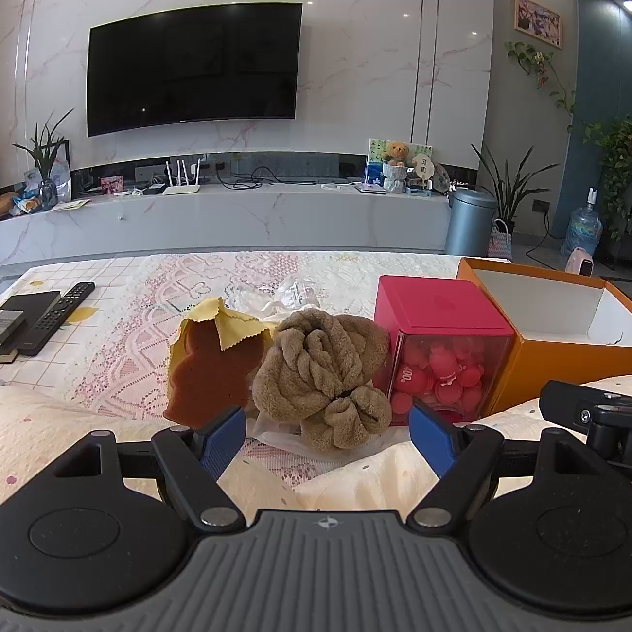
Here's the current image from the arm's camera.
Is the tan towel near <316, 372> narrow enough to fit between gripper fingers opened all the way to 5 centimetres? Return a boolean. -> False
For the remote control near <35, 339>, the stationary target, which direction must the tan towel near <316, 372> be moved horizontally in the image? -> Left.
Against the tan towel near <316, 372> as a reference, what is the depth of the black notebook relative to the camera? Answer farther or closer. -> Farther.
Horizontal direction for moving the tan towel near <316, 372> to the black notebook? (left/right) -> Left.
